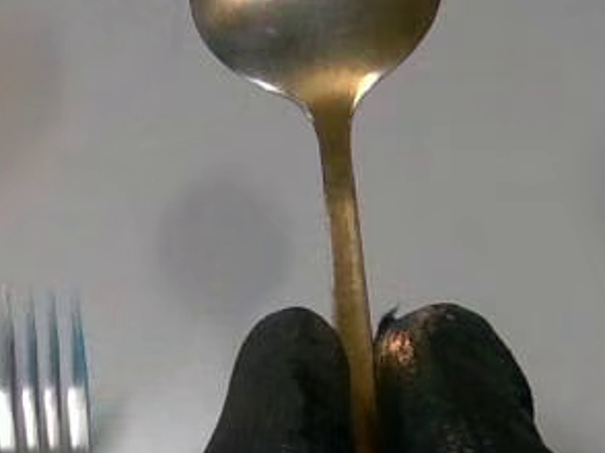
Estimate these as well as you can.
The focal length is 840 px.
Question: i need the depth for point (348,435)
Answer: About 7.7 cm.

Question: Compute the depth of point (17,217) in camera coordinates.
Answer: About 24.5 cm.

Question: is point (303,386) behind point (153,229) depth-wise
Answer yes or no.
Answer: No.

Question: At what distance from the camera does point (289,77) appear?
Answer: About 12.9 cm.

Question: What depth does the camera see point (315,31) at?
Answer: About 12.9 cm.

Question: Is point (23,373) less than 8 cm away from where the picture was taken? Answer yes or no.
Answer: No.

Question: I need the actual distance from point (289,77) to point (23,373), not the on-screen one.
Answer: About 10.8 cm.

